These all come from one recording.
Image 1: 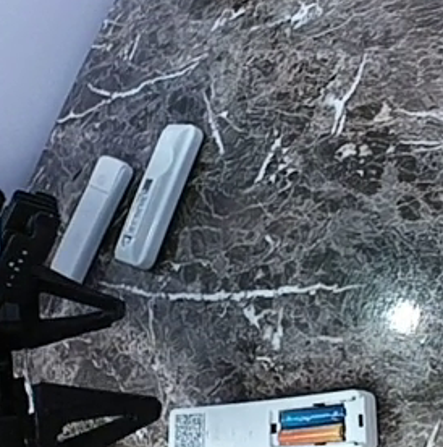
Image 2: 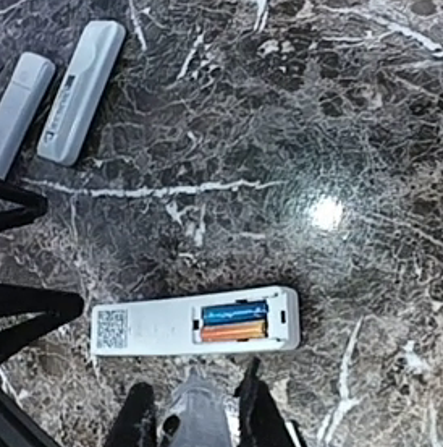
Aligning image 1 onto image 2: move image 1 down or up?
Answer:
up
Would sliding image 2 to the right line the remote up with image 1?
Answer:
yes
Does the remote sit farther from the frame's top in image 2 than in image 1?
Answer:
no
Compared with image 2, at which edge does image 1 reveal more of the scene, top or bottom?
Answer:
top
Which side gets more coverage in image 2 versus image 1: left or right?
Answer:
right
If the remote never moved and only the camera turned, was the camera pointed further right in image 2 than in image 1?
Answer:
yes
